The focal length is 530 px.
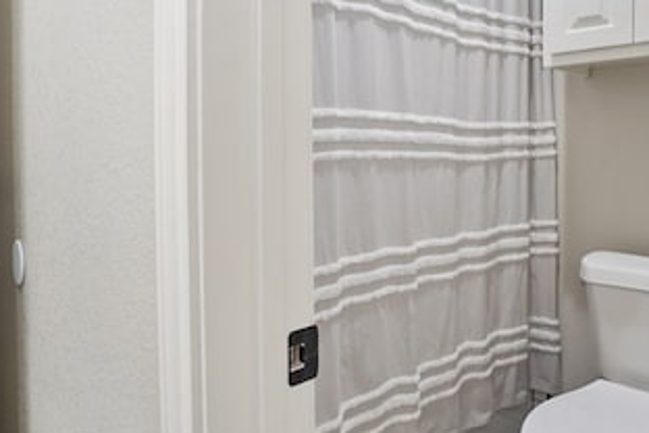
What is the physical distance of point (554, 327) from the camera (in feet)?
6.21

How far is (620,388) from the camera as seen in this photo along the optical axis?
1.45m

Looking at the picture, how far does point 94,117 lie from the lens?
0.79 meters

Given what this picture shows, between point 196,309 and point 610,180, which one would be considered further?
point 610,180

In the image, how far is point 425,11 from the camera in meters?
1.51

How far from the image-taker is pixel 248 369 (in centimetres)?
58

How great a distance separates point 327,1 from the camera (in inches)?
51.5

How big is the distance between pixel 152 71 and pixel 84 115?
0.77 ft

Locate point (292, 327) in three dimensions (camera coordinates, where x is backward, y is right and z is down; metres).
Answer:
(-0.61, -0.03, 0.11)

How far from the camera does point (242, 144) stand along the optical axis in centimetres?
55

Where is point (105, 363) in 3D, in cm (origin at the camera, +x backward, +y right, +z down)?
(-82, -27, 19)

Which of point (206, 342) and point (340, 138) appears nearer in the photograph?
point (206, 342)

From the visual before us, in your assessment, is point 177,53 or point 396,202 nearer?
point 177,53

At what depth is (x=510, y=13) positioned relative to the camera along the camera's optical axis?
175 cm

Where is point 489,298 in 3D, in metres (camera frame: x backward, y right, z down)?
(-1.82, 0.58, 0.28)

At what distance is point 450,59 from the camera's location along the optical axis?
159cm

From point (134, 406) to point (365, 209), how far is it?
844mm

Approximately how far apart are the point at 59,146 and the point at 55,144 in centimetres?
2

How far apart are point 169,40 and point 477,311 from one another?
4.83ft

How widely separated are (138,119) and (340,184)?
77 centimetres

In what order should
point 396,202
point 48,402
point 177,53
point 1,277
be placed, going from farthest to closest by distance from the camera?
point 396,202, point 1,277, point 48,402, point 177,53

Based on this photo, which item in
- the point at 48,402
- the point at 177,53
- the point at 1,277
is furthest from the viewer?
the point at 1,277

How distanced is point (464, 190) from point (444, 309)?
1.25 ft
